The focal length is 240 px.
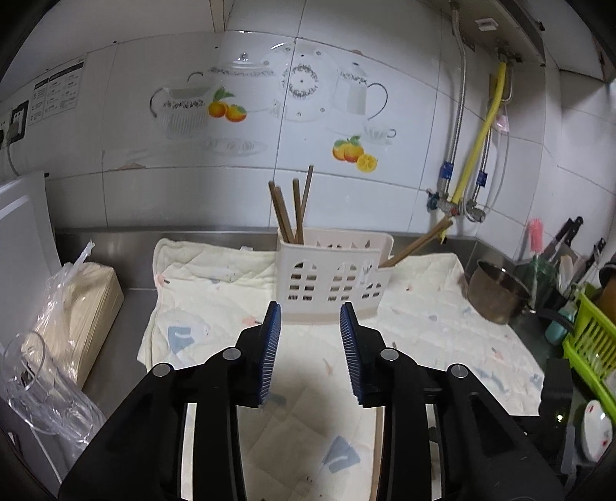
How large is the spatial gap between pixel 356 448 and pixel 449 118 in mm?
655

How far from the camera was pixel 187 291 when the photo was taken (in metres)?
0.365

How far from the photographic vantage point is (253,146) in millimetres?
364

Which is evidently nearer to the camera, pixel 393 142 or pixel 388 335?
pixel 388 335

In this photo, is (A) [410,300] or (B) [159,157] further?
(A) [410,300]

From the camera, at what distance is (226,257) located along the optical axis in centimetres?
38.3

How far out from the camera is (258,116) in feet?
1.122

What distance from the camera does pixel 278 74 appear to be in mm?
314

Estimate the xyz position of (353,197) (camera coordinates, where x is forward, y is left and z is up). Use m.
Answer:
(0.462, -0.086, 0.104)

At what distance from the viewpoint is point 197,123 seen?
12.44 inches

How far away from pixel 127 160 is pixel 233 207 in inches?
8.80

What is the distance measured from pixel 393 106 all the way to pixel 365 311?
40.4 cm

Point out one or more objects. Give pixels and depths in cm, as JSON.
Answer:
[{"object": "steel worktop", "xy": [116, 254], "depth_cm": 33.3}]

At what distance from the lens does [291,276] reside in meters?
0.337

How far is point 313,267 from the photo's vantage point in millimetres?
333

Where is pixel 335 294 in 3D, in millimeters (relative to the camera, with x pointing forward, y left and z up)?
(365, -39, -70)

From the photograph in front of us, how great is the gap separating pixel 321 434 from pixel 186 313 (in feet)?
0.864

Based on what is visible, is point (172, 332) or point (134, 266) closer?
point (172, 332)
